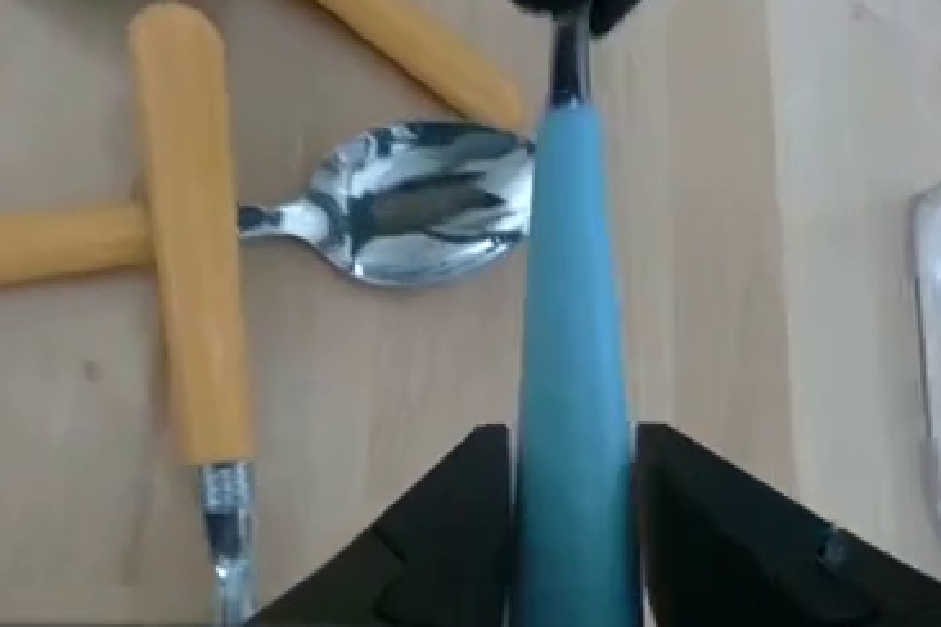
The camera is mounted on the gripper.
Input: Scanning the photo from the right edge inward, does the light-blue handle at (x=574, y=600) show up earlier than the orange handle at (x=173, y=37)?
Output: Yes
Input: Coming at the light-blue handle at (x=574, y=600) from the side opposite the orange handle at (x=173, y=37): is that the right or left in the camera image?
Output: Right
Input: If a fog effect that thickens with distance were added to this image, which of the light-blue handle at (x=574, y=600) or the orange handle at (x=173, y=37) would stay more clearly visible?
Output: The light-blue handle
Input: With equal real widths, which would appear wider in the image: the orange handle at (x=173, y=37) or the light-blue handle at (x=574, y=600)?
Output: The light-blue handle
